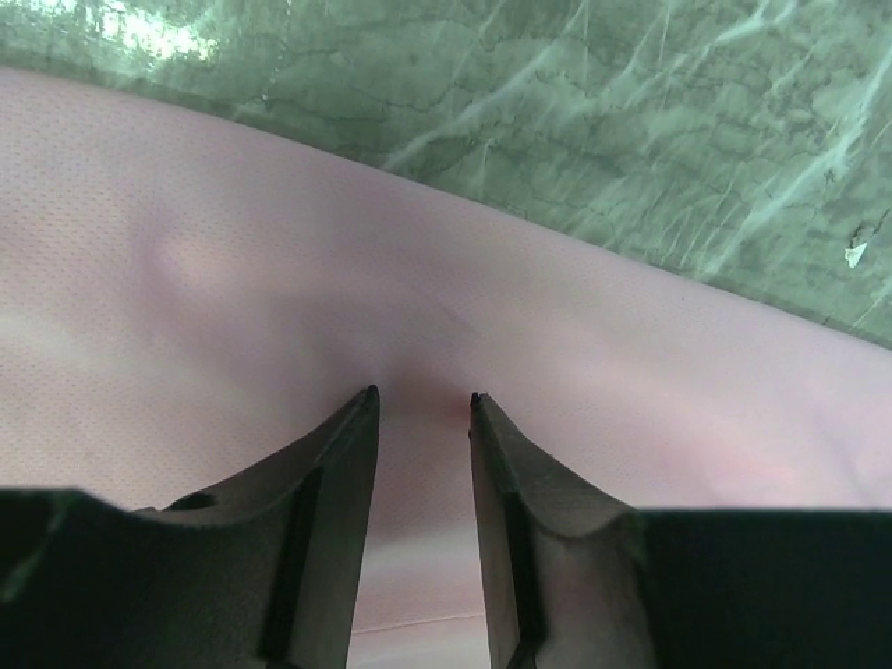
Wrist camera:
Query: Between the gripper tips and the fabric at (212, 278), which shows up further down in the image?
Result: The gripper tips
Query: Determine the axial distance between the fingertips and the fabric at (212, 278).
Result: About 0.8 centimetres
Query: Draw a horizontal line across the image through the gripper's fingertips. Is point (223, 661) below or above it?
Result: Below
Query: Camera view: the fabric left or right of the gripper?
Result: Left
